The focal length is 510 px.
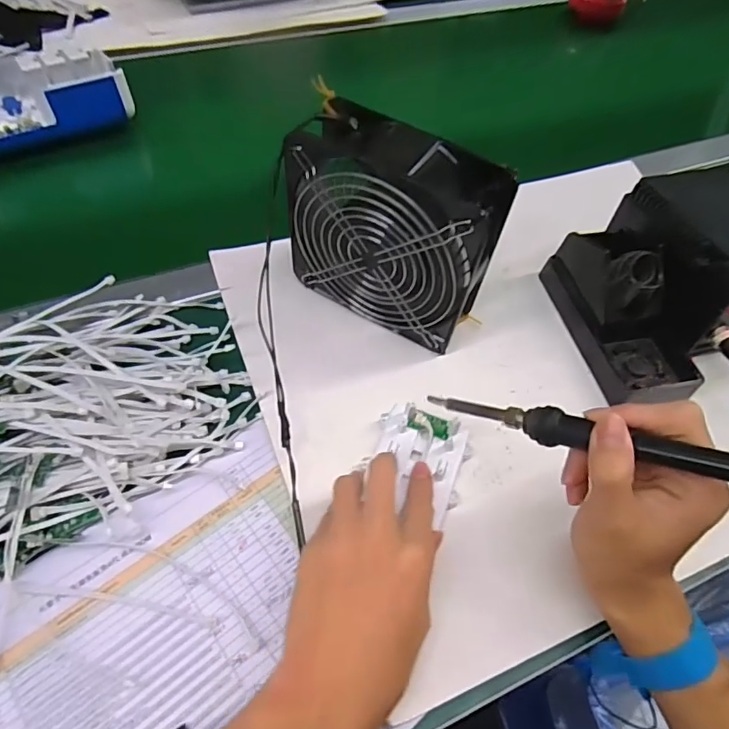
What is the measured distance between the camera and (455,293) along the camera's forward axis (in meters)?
0.355

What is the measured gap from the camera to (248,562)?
1.056 feet

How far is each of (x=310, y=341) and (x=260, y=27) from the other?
55.5cm

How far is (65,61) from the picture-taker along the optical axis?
0.506 meters

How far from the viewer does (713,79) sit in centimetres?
120.1

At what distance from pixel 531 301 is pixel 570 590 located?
243 mm

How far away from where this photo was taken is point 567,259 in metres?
0.440

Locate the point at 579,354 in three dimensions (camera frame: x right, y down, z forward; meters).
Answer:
(0.182, -0.009, 0.428)

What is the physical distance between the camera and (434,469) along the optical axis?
35.3 cm

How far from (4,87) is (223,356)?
17.55 inches

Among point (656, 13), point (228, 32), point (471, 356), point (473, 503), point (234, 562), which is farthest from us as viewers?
point (656, 13)

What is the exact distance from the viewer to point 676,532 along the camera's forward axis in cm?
25.5

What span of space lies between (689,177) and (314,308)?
0.344 metres

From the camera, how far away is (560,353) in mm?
431

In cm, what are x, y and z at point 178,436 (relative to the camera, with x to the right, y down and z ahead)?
(-12.9, 5.0, 35.2)

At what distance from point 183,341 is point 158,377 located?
0.049 m

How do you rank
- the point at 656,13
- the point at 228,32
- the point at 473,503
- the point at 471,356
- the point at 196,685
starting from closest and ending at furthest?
the point at 196,685, the point at 473,503, the point at 471,356, the point at 228,32, the point at 656,13

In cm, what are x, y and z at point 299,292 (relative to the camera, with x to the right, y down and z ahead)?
(-5.7, -6.3, 44.7)

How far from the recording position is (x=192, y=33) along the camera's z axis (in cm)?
69.0

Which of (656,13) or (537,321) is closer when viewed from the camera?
(537,321)

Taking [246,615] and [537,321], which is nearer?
[246,615]

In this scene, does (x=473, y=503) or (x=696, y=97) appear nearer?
(x=473, y=503)

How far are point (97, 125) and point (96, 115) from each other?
0.036ft
